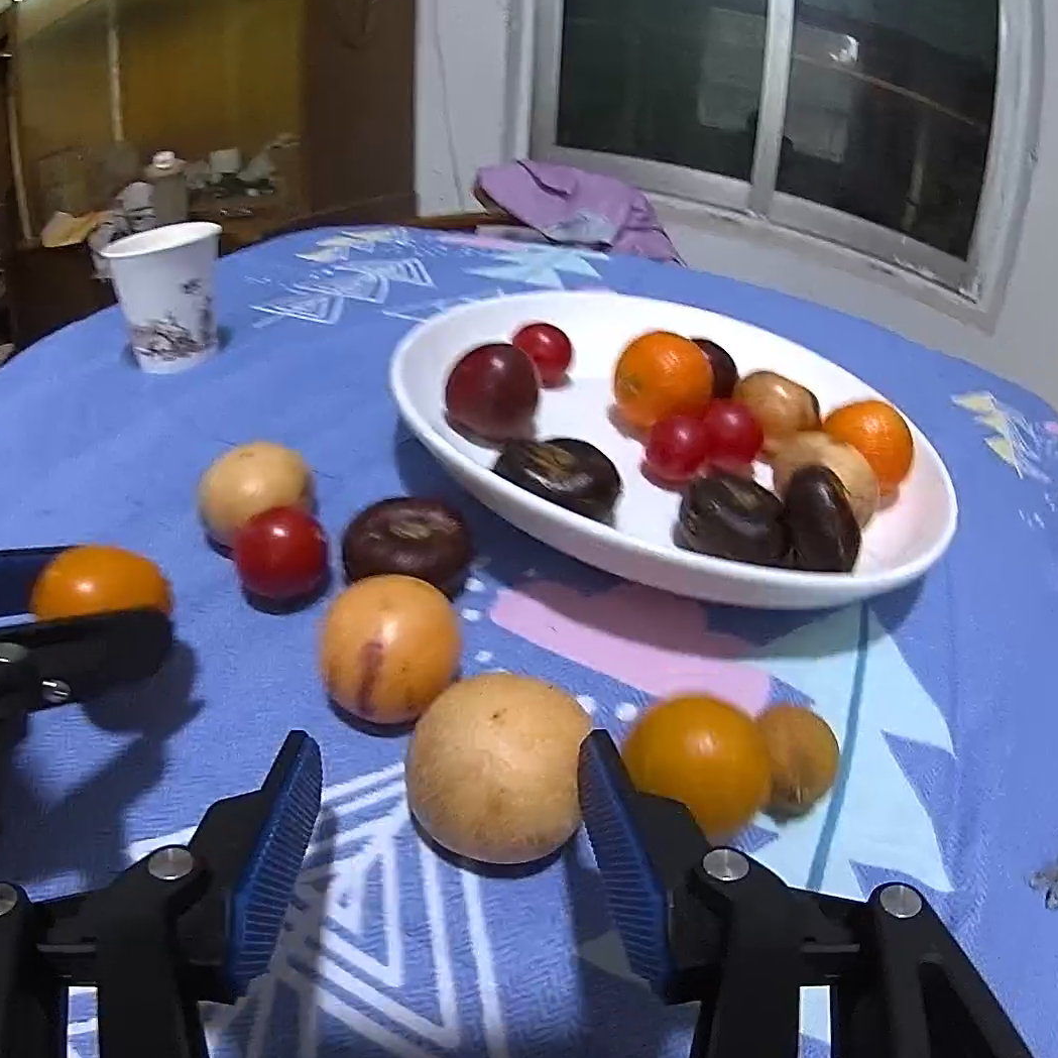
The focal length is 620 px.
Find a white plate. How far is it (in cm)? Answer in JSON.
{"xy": [910, 535], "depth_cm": 20.0}
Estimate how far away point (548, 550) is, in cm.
21.6
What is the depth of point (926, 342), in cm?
96.0
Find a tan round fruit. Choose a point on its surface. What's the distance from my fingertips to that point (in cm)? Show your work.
Where the fingertips would meet: pixel (456, 760), depth ≈ 12.9 cm
Tan round fruit: pixel (489, 776), depth ≈ 12.3 cm
Ahead = object depth - fingertip depth = 12.3 - 12.9 = -0.6 cm
Right of the fingertips ≈ 0.7 cm
Down from the fingertips ≈ 0.2 cm
Total distance = sqrt(ahead^2 + right^2 + down^2) = sqrt((-0.6)^2 + 0.7^2 + 0.2^2) = 0.9 cm
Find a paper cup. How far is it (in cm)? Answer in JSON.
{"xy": [164, 266], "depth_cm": 28.5}
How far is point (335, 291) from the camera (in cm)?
44.0
